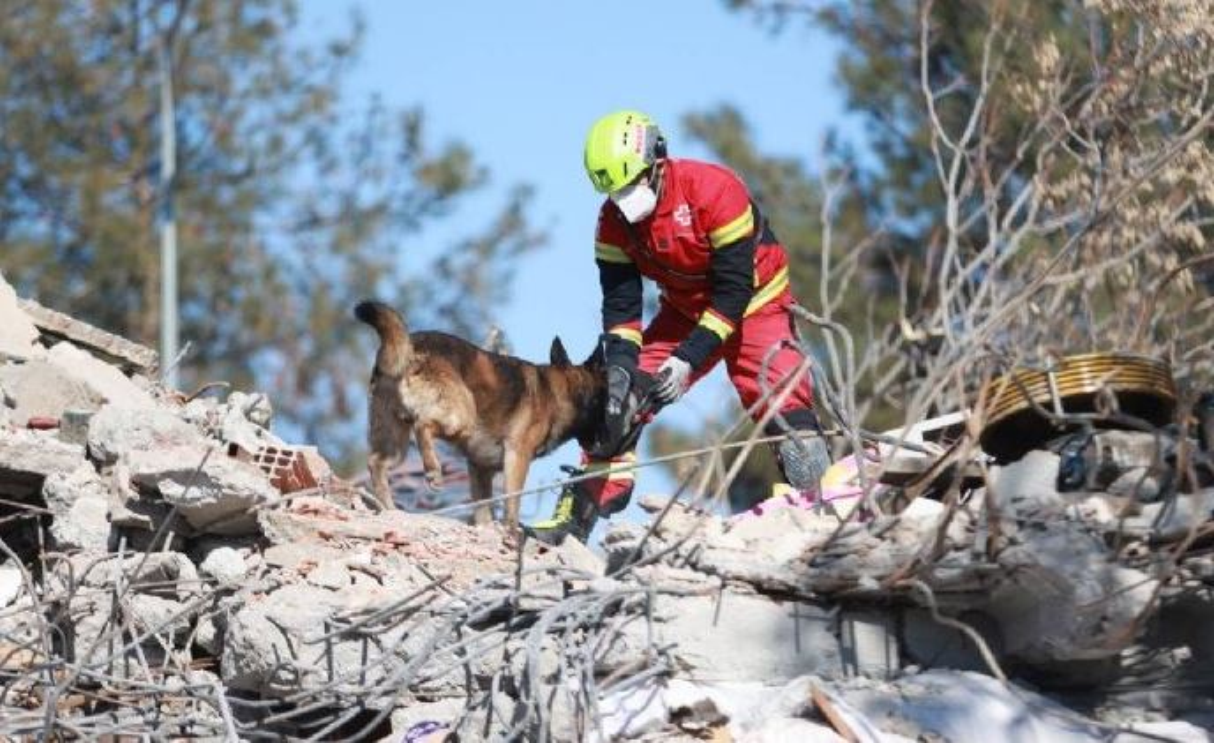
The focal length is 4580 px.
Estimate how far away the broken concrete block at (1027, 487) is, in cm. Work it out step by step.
Edges: (990, 482), (1057, 482)
True size ≈ 18.2 cm
Apparent size = 1057 - 990 = 67 px
Distance = focal length × true size / apparent size = 4580 × 18.2 / 67 = 1244.1 cm
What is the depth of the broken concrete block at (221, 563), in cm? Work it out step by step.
Edges: (199, 565), (248, 565)
True size ≈ 16.5 cm
Apparent size = 248 - 199 = 49 px
Distance = focal length × true size / apparent size = 4580 × 16.5 / 49 = 1542.2 cm
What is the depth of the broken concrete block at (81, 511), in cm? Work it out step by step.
Edges: (87, 460), (87, 552)
True size ≈ 32.7 cm
Apparent size = 552 - 460 = 92 px
Distance = focal length × true size / apparent size = 4580 × 32.7 / 92 = 1627.9 cm
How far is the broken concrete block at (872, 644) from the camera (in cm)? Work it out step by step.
Edges: (870, 610), (870, 677)
True size ≈ 18.8 cm
Apparent size = 677 - 610 = 67 px
Distance = focal length × true size / apparent size = 4580 × 18.8 / 67 = 1285.1 cm
